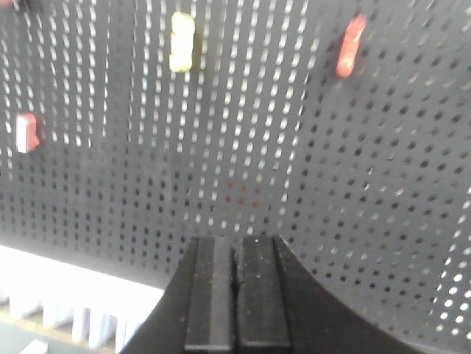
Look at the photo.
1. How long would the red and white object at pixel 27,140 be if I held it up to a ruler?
approximately 0.047 m
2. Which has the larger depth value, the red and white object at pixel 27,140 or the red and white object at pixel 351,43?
the red and white object at pixel 27,140
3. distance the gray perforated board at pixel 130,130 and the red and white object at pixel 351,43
approximately 0.250 m
